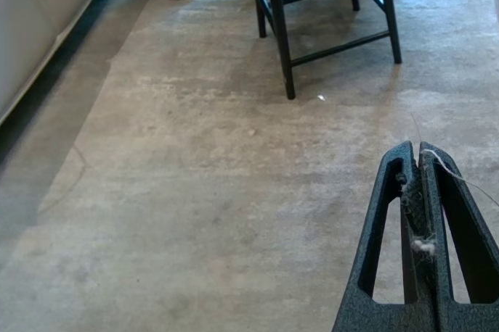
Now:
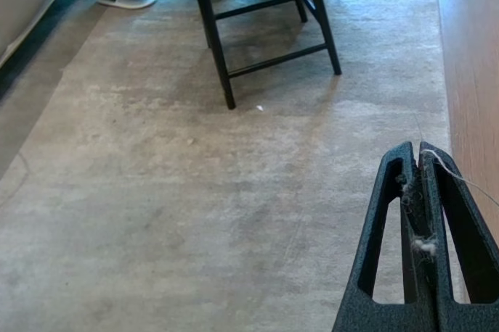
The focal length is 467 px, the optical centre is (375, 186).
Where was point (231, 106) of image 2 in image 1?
[291, 96]
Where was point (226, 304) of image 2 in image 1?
[310, 300]
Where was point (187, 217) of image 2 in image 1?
[258, 210]
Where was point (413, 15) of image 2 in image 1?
[468, 3]
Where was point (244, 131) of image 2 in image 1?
[307, 121]
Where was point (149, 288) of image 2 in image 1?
[225, 284]
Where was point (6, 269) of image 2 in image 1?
[72, 265]
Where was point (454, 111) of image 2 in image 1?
out of view
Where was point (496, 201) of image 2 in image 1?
out of view
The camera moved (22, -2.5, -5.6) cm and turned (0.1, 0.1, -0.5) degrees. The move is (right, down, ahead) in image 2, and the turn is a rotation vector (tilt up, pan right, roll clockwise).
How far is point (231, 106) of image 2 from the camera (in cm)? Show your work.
Match in image 1: (291, 96)
Lens distortion: small
Corrected for the turn = (291, 96) rotated by (-0.1, -0.1, 0.5) degrees = (291, 96)
Parallax in x = 291 - 231 = 60 px
Pixels from centre = 291 - 375 = -84 px
Depth = (focal length * move right - pixels from centre * move ahead) / parallax = (467 * 22 - (-84) * (-5.6)) / 60 = (10274 - 470.4) / 60 = 9803.6 / 60 = 163.4 cm
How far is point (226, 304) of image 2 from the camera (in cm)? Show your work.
Match in image 1: (310, 300)
Lens distortion: small
Corrected for the turn = (310, 300) rotated by (-0.1, -0.1, 0.5) degrees = (308, 300)
Parallax in x = 308 - 226 = 82 px
Pixels from centre = 308 - 375 = -67 px
Depth = (focal length * move right - pixels from centre * move ahead) / parallax = (467 * 22 - (-67) * (-5.6)) / 82 = (10274 - 375.2) / 82 = 9898.8 / 82 = 120.7 cm
